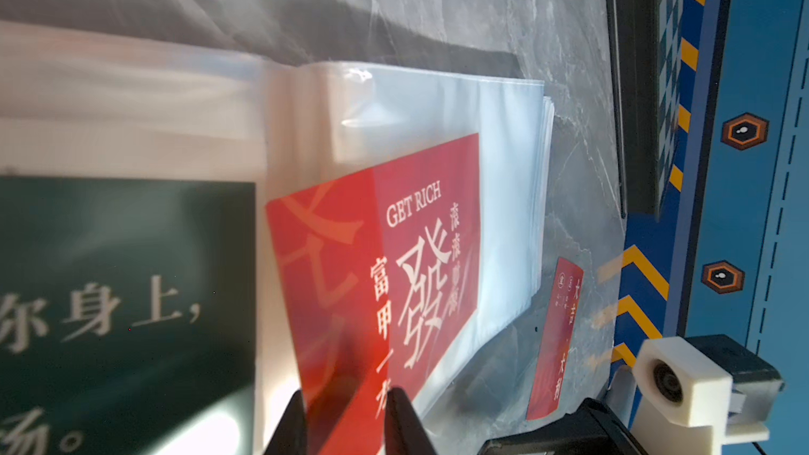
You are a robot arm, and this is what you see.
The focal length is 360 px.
### Suppose the photo fades out column by column, beginning on the right. Is the dark green card seen at (54, 305) gone before the middle of the picture?
No.

### In a horizontally flipped copy of this photo, which side of the dark green card seen at (54, 305) would the red card seen at (564, 302) be on: left or right?
Left.

### If the photo were rotated a quarter turn counterclockwise, would the red card seen at (564, 302) end up nearer the bottom or top?
Top.

